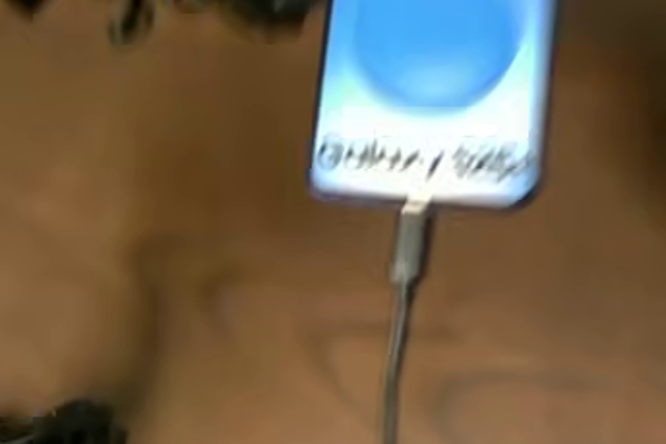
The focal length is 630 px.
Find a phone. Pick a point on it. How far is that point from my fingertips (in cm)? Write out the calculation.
Where the fingertips would meet: pixel (397, 435), depth ≈ 9.5 cm
Phone: pixel (440, 16), depth ≈ 20.6 cm
Forward = object depth - fingertip depth = 20.6 - 9.5 = 11.1 cm
Right of the fingertips ≈ 1.4 cm
Down from the fingertips ≈ -9.6 cm
Distance = sqrt(forward^2 + right^2 + down^2) = sqrt(11.1^2 + 1.4^2 + (-9.6)^2) = 14.7 cm
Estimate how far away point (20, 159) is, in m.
0.65
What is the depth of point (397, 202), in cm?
20.7
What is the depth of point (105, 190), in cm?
57.6
